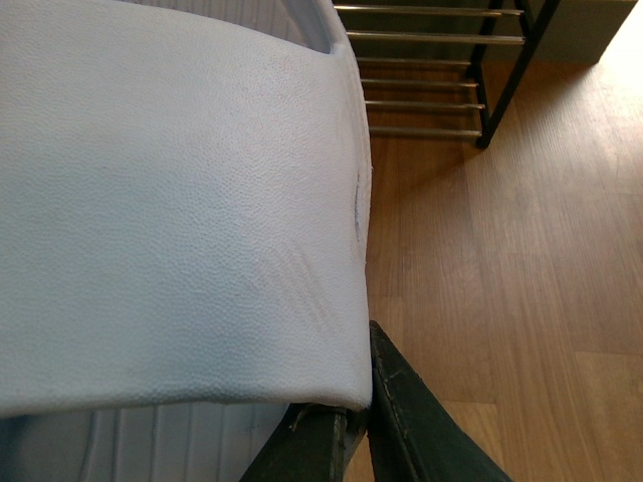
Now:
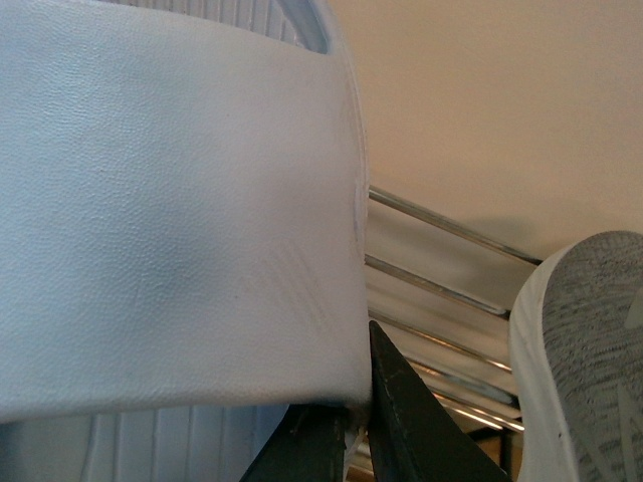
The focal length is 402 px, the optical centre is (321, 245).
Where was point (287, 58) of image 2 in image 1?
moved
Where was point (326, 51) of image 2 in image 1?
moved
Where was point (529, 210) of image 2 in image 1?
out of view
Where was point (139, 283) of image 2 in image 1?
moved
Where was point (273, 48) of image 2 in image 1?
moved
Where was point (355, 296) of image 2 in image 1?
moved
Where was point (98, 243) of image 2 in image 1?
moved
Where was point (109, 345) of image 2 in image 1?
moved
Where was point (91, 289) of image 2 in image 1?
moved
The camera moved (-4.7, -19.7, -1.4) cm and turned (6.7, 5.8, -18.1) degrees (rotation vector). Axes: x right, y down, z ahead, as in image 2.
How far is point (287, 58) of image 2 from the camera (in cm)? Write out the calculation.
Same point in image 1: it moved, so can't triangulate
Estimated depth ≈ 8.4 cm
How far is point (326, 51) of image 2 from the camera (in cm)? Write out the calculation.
Same point in image 1: it moved, so can't triangulate
Estimated depth ≈ 9.7 cm
